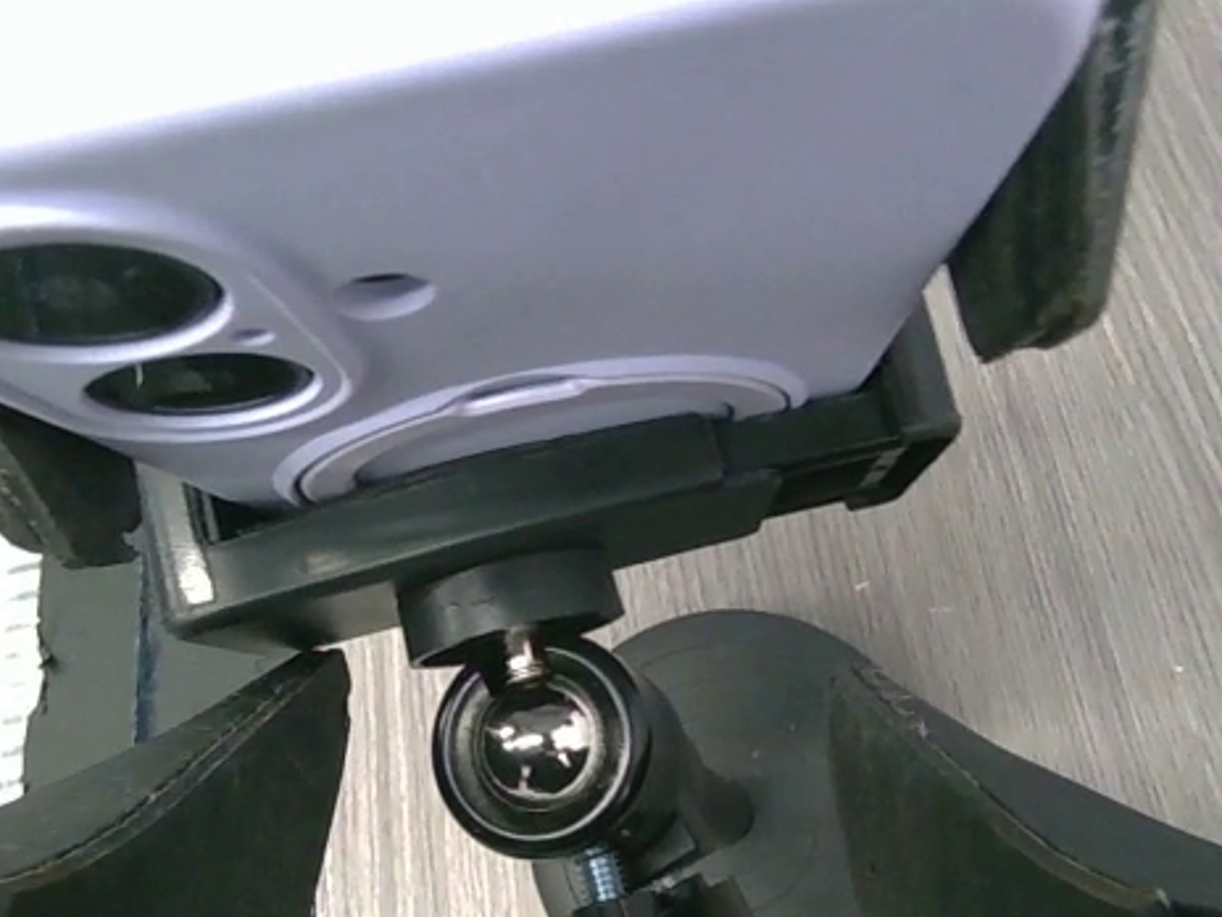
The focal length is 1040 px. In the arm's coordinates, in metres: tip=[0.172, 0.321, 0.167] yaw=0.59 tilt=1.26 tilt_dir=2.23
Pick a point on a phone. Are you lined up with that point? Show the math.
Phone: at (301, 220)
Spot straight below the gripper: (582, 687)
Offset right in the picture ≈ 0.007 m (measured in the arm's xy plane; from this camera angle, the point appears left of the landing spot)
Offset up in the picture ≈ 0.001 m
Picture right, in the arm's axes = (cos(yaw), sin(yaw)) = (cos(0.59), sin(0.59)) = (0.831, 0.556)
Picture up, in the arm's axes = (-sin(yaw), cos(yaw)) = (-0.556, 0.831)
Move = offset right · picture right + offset up · picture up = 0.007 · (0.831, 0.556) + 0.001 · (-0.556, 0.831) = (0.005, 0.005) m
Goal = tip + move = (0.172, 0.321) + (0.005, 0.005) = (0.177, 0.326) m
Distance to move = √(0.005² + 0.005²) = 0.007 m
Lined up (within 0.02 m)? 0.007 < 0.02, so yes
